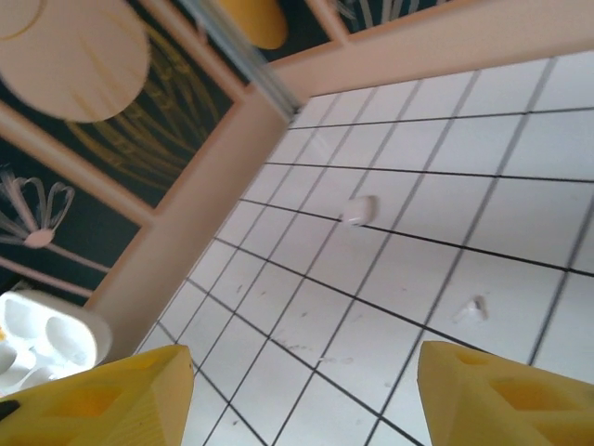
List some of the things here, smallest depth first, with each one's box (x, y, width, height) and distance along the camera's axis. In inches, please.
1. small white object: [452, 295, 36, 28]; 14.2 in
2. small white object: [342, 196, 36, 30]; 20.9 in

